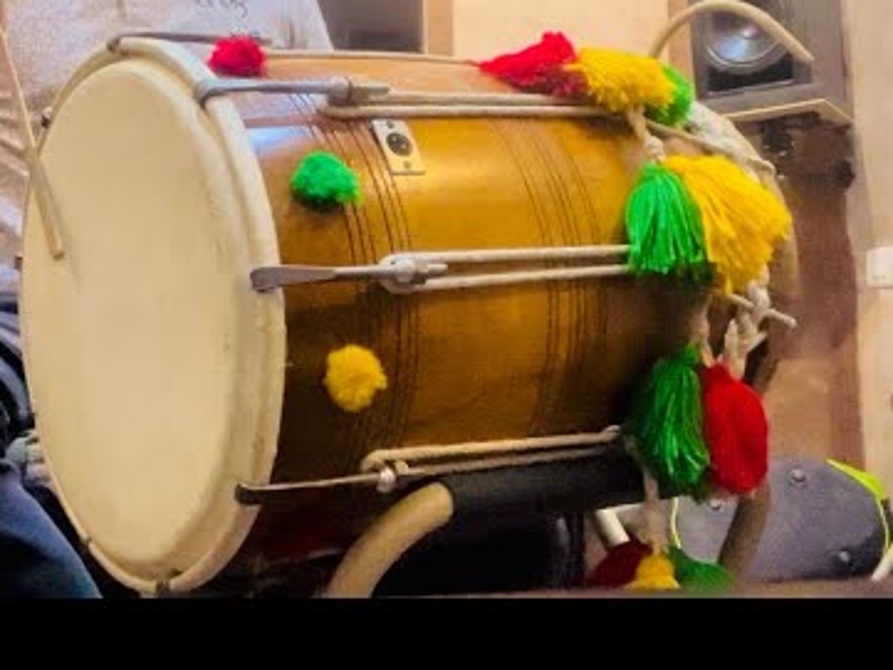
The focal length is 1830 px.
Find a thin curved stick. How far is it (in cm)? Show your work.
Position in the image: (735, 11)
Edges: (669, 21), (810, 53)
Apparent size = √((810 − 669)² + (53 − 21)²) = 145 px
Actual size ≈ 10.9 cm
Distance = focal length × actual size ÷ apparent size = 1830 × 10.9 ÷ 145 = 137.6 cm
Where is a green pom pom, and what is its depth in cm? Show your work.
Position in the image: (671, 424)
Edges: (669, 357), (679, 495)
Apparent size = √((679 − 669)² + (495 − 357)²) = 138 px
Actual size ≈ 9.4 cm
Distance = focal length × actual size ÷ apparent size = 1830 × 9.4 ÷ 138 = 124.7 cm
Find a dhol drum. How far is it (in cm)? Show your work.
Position in the image: (312, 283)
Edges: (30, 357), (773, 179)
Apparent size = √((773 − 30)² + (357 − 179)²) = 764 px
Actual size ≈ 49.8 cm
Distance = focal length × actual size ÷ apparent size = 1830 × 49.8 ÷ 764 = 119.3 cm
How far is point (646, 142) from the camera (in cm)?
128.0
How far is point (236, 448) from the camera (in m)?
1.133
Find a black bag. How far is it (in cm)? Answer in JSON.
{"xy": [800, 522], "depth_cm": 205.4}
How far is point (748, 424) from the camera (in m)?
1.237
